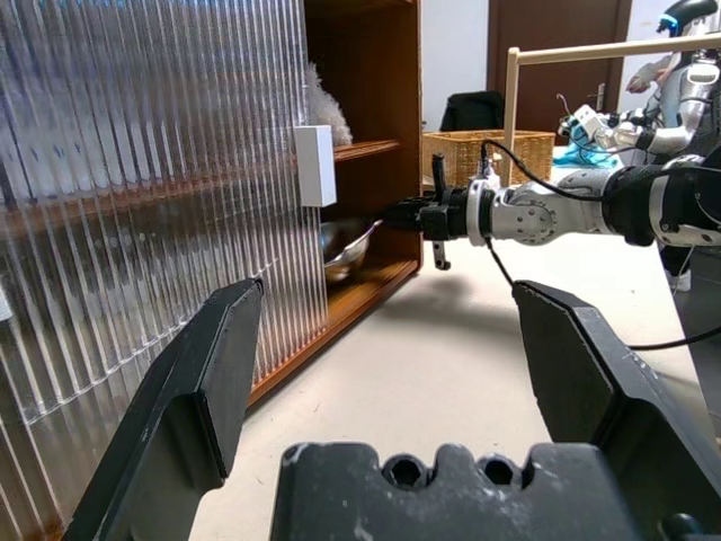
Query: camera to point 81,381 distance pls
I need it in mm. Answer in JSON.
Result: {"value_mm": 210}
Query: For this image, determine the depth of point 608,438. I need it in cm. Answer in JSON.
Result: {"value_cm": 7}
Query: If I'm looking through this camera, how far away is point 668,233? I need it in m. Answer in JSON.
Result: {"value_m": 0.34}
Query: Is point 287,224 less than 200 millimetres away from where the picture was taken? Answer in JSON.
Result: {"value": false}
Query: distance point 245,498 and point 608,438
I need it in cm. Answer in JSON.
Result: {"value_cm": 23}
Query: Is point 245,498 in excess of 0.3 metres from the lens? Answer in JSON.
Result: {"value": false}
